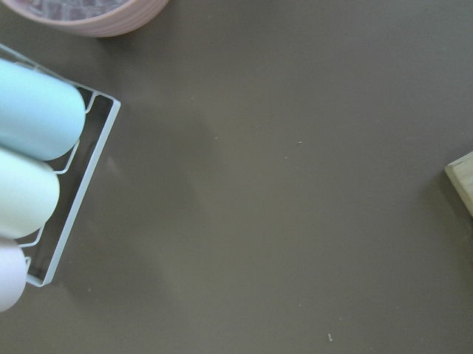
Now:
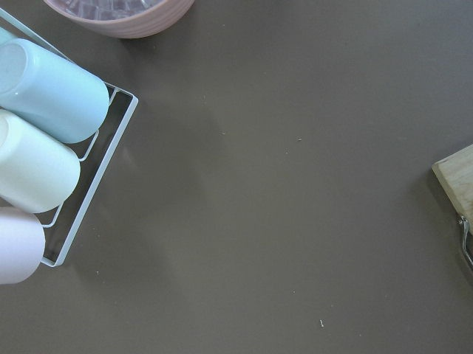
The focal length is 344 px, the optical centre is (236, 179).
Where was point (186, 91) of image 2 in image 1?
[173, 92]
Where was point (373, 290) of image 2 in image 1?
[381, 302]
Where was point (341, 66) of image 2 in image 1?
[343, 57]
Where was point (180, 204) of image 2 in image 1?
[172, 216]
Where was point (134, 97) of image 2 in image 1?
[115, 101]
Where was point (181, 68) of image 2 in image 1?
[166, 66]
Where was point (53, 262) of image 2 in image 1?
[41, 281]
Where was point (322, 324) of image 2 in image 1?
[331, 339]
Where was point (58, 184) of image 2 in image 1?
[34, 207]
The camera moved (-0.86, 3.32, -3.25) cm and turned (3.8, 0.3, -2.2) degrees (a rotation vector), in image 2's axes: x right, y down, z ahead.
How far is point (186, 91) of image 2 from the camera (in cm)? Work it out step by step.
In image 1: (173, 92)
Lens distortion: small
Corrected for the turn = (173, 92) rotated by (-3.8, -0.3, 2.2) degrees = (175, 113)
Shift in y = 113 - 91 = 22 px
Pixels from centre = 113 - 179 = -66 px
Depth = (focal length * move down - pixels from centre * move ahead) / shift = (344 * 3.32 - (-66) * (-3.25)) / 22 = (1142.08 - 214.5) / 22 = 927.58 / 22 = 42.2 cm
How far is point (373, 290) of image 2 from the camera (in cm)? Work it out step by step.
In image 1: (381, 302)
Lens distortion: small
Corrected for the turn = (381, 302) rotated by (-3.8, -0.3, 2.2) degrees = (377, 334)
Shift in y = 334 - 290 = 44 px
Pixels from centre = 334 - 179 = 155 px
Depth = (focal length * move down - pixels from centre * move ahead) / shift = (344 * 3.32 - 155 * (-3.25)) / 44 = (1142.08 - (-503.75)) / 44 = 1645.83 / 44 = 37.4 cm
